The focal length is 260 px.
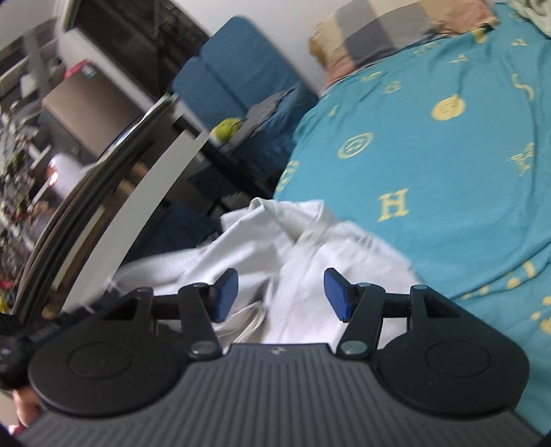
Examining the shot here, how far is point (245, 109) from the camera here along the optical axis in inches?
55.36

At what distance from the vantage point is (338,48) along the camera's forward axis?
80.9 centimetres

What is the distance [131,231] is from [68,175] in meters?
0.31

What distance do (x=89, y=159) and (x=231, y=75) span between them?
51.09 inches

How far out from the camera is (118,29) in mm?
1301

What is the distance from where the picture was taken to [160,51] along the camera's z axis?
1425mm

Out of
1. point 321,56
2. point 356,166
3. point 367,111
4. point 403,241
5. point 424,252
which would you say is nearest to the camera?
point 424,252

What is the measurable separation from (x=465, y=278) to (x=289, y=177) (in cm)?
48.5

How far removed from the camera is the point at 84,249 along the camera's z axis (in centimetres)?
54.8

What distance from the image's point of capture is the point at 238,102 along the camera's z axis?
1.39 m

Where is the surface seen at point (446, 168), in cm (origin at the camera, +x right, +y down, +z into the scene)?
(23.2, -6.2, 29.9)

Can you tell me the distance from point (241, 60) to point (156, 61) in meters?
0.81

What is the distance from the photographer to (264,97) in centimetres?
133.2

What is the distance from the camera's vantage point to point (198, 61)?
123.8 cm

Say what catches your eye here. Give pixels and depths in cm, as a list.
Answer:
- teal sheet (430, 155): 33.5 cm
- blue chair (234, 79): 129.7 cm
- desk (150, 192): 69.3 cm

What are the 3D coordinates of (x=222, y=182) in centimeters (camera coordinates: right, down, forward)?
(-30.9, -16.4, 133.9)

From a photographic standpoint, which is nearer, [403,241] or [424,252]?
[424,252]

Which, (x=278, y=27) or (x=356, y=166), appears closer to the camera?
(x=356, y=166)
